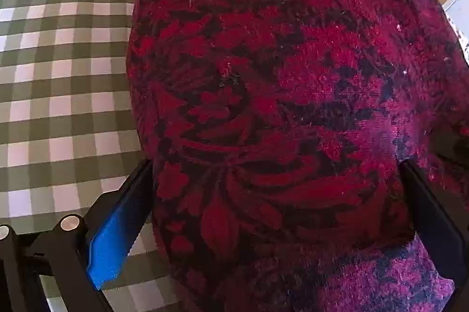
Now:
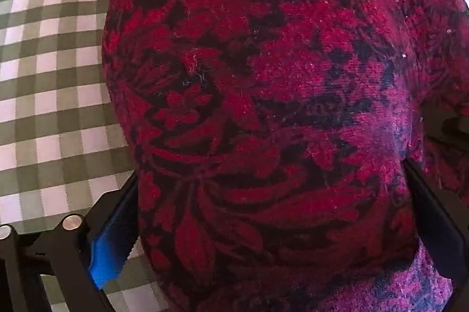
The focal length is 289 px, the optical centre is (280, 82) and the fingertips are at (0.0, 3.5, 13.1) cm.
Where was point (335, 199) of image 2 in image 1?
[342, 186]
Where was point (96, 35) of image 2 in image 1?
[110, 47]
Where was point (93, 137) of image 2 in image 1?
[106, 140]
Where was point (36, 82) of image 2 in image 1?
[51, 87]
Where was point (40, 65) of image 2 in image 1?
[55, 70]
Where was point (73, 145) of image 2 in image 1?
[86, 147]
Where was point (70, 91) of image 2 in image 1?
[84, 97]
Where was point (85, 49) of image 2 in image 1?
[99, 59]
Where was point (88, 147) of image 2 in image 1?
[101, 150]
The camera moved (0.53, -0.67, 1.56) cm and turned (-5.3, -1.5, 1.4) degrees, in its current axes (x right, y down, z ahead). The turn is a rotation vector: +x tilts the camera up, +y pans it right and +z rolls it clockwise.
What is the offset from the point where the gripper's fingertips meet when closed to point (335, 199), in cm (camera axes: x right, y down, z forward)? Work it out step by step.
Match in image 1: (342, 186)
Lens distortion: small
With the camera's turn undone = (342, 186) rotated by (5.3, 1.5, -1.4) degrees = (350, 156)
Disparity in y = 156 - 199 = -43 px
Pixels from centre = 156 - 82 = 74 px
Depth = (focal length × move down - pixels from centre × move ahead) / disparity = (289 × (-0.67) - 74 × 1.56) / (-43) = (-193.63 - 115.44) / (-43) = -309.07 / (-43) = 7.2 cm
Right of the camera ≈ 1.5 cm
Down from the camera ≈ 3.1 cm
From the fingertips = (right, down, depth) - fingertips = (1.5, 3.1, 7.2) - (0.0, 3.5, 13.1) = (1.5, -0.4, -5.9) cm
Between the fingers? no
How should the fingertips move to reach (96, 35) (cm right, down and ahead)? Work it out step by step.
Match in image 1: (110, 47)
Lens distortion: too large to triangulate
Depth ≈ 15.9 cm
Right of the camera ≈ -12.1 cm
Down from the camera ≈ -3.1 cm
From the fingertips = (right, down, depth) - fingertips = (-12.1, -3.1, 15.9) - (0.0, 3.5, 13.1) = (-12.1, -6.6, 2.8) cm
Between the fingers? no
